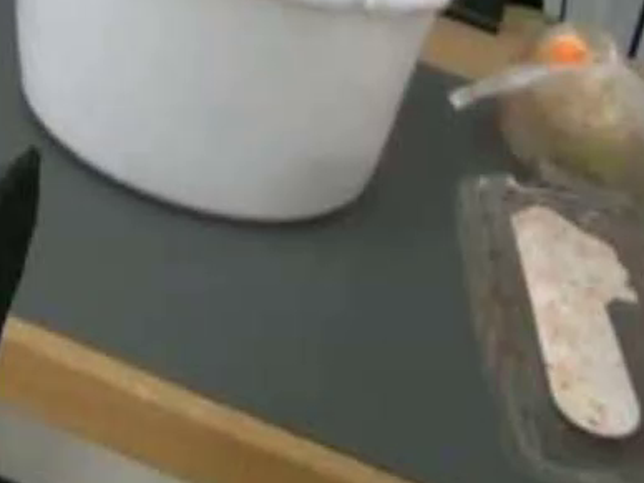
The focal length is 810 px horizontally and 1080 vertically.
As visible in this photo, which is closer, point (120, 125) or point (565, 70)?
point (120, 125)

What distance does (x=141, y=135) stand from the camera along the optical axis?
334 millimetres

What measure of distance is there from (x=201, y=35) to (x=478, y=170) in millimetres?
228

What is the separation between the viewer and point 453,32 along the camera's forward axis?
746 millimetres

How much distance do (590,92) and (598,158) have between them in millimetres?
30

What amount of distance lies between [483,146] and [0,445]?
0.95 meters

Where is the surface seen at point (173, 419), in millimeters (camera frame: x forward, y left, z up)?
(271, 50, -45)

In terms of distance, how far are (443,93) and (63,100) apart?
0.31 m

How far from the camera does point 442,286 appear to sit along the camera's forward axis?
0.37 m

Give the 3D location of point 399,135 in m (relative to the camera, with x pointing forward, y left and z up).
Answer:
(0.498, -0.047, 0.050)

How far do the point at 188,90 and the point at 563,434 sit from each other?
17.7 cm

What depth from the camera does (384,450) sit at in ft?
0.93

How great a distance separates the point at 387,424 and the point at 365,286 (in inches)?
2.84

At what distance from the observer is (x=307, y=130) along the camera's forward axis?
343 mm

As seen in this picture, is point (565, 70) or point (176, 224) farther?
point (565, 70)

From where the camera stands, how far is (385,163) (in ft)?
1.50

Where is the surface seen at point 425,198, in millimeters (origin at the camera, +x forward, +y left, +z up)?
(439, -56, 18)

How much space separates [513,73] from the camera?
479 mm

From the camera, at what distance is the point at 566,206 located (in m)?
0.45

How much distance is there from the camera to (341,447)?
0.28m

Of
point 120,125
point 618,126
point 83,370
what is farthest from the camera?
point 618,126

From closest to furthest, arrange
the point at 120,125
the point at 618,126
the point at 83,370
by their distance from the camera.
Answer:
the point at 83,370 < the point at 120,125 < the point at 618,126
